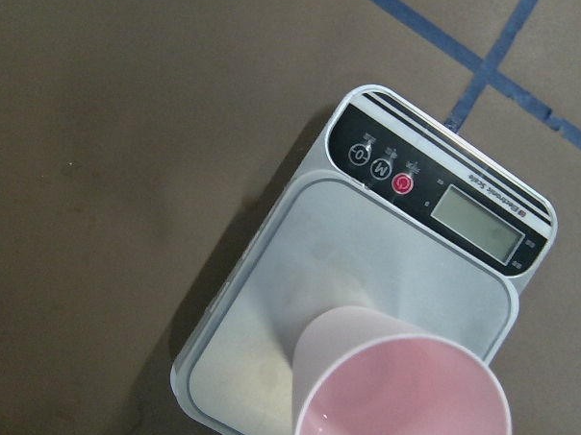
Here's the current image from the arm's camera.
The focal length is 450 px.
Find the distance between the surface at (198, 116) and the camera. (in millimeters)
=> The surface at (198, 116) sits about 254 millimeters away.
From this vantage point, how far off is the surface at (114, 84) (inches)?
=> Estimated at 9.8 inches.
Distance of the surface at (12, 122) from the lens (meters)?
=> About 0.244 meters from the camera.
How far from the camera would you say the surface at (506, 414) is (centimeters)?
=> 16.0 centimeters from the camera.
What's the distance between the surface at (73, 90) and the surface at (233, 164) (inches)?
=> My estimate is 3.8 inches.
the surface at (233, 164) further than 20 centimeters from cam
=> yep
